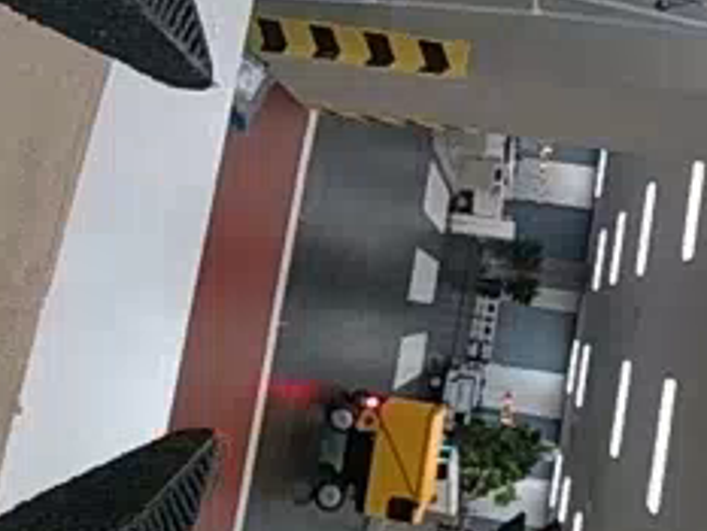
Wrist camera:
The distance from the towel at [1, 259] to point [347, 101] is 255 centimetres.
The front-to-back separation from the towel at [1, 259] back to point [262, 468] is 300 centimetres.
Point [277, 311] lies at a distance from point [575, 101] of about 171 centimetres.
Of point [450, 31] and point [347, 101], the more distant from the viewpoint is point [347, 101].
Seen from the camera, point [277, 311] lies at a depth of 325 centimetres.
